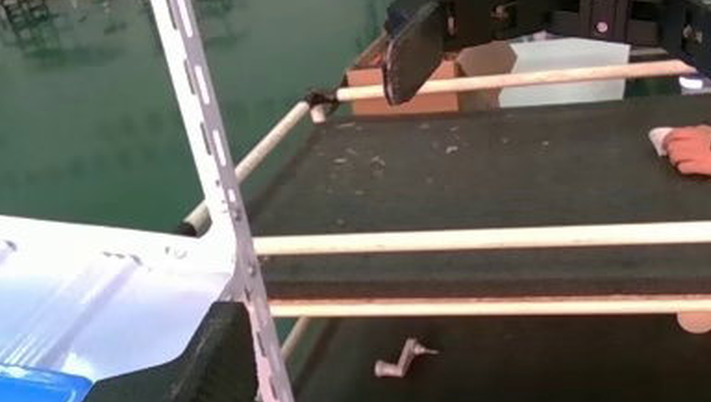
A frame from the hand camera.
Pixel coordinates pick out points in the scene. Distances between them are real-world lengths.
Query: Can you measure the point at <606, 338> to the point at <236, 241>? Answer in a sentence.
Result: The actual distance between the point at <606, 338> and the point at <236, 241> is close to 111.0 cm.
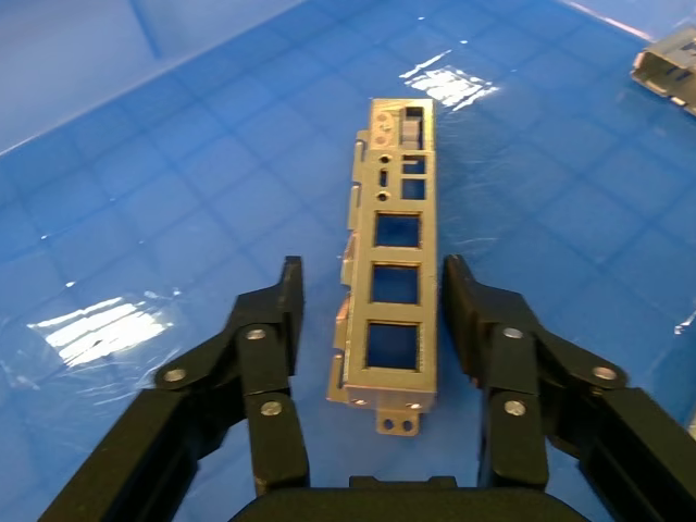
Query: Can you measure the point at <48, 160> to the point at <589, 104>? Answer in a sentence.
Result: The actual distance between the point at <48, 160> and the point at <589, 104> is close to 26.6 cm.
